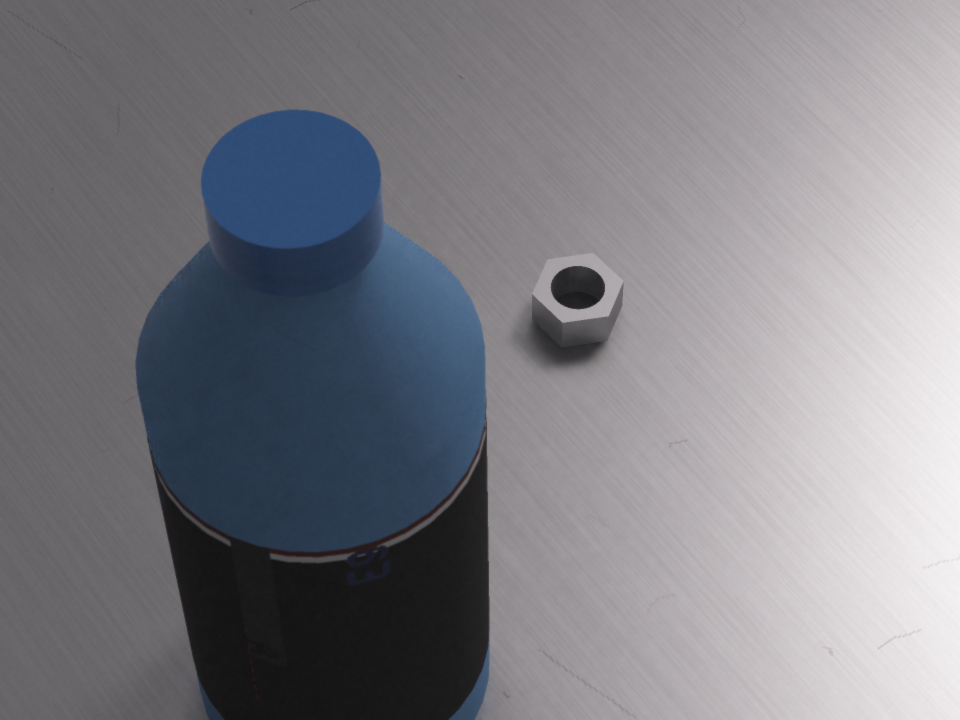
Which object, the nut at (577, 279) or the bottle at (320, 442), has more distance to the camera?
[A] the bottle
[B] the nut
B
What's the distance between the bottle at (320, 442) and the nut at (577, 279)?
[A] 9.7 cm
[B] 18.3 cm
B
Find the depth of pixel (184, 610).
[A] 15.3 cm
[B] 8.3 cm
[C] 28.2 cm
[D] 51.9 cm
D
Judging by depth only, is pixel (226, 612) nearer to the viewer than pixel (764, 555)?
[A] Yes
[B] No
A
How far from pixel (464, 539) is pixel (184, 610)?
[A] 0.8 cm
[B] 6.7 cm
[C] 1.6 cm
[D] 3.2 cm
B
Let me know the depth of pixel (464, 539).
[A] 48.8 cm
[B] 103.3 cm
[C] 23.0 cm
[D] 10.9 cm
A
